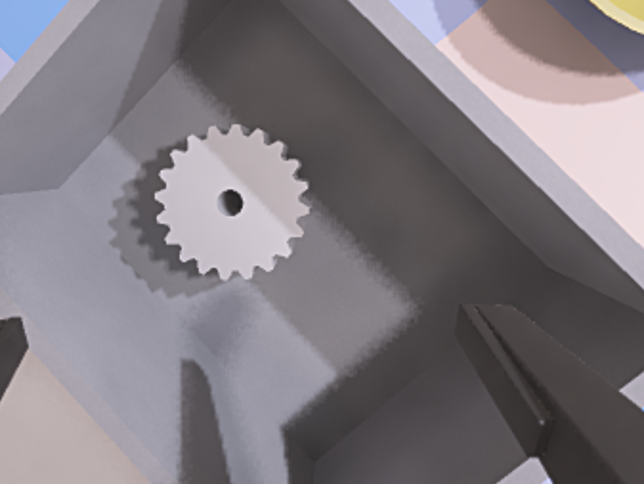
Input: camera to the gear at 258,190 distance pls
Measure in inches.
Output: Estimated at 6.2 inches.
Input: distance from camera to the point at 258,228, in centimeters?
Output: It's about 16.1 centimeters away.
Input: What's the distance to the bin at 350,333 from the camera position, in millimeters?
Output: Looks like 190 millimeters.
